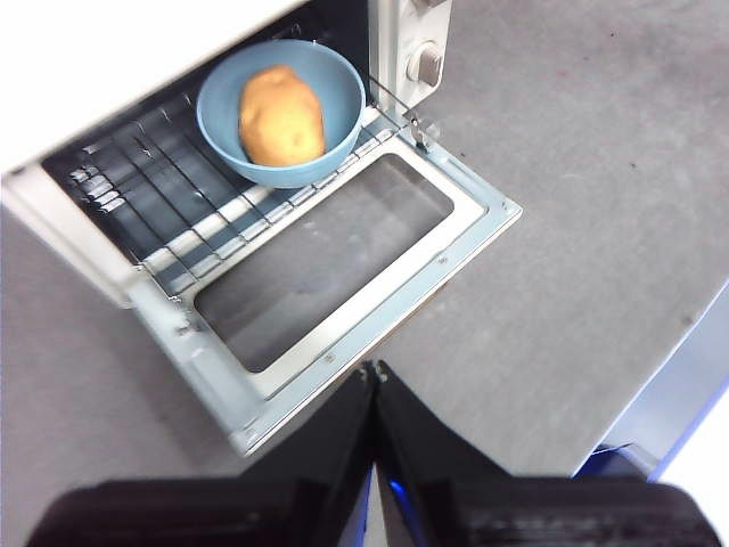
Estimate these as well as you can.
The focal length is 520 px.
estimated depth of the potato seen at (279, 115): 39cm
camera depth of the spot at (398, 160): 52cm
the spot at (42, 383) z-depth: 42cm
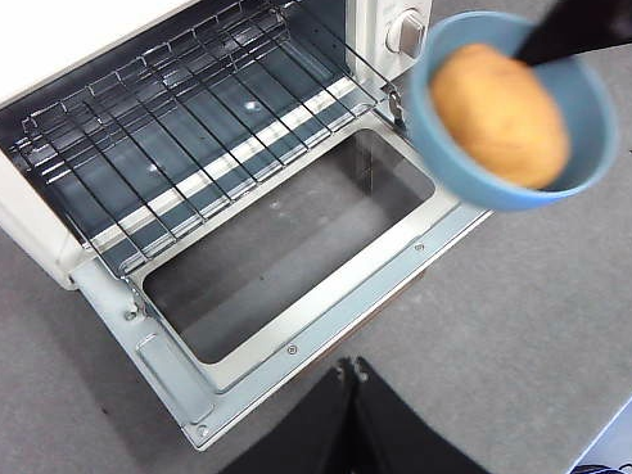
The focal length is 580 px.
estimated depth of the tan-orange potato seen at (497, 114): 31cm
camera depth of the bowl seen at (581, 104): 35cm
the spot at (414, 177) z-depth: 51cm
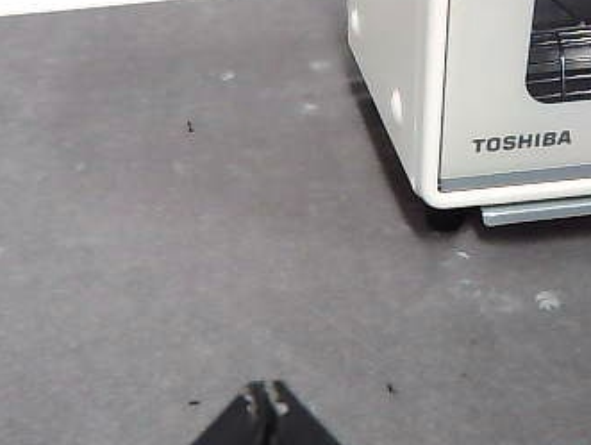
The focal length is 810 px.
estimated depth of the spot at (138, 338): 33cm
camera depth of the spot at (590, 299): 33cm
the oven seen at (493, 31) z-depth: 32cm
